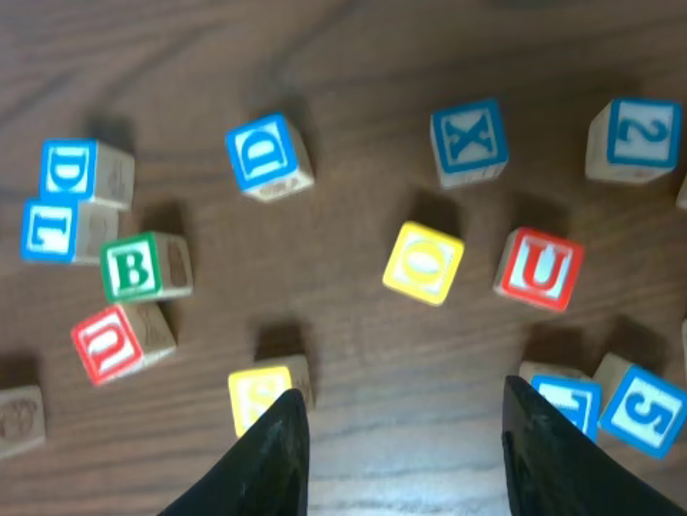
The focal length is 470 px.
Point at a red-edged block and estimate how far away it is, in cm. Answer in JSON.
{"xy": [541, 258], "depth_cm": 20.6}
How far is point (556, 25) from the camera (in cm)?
24.2
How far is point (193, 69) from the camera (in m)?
0.26
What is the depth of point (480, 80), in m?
0.24
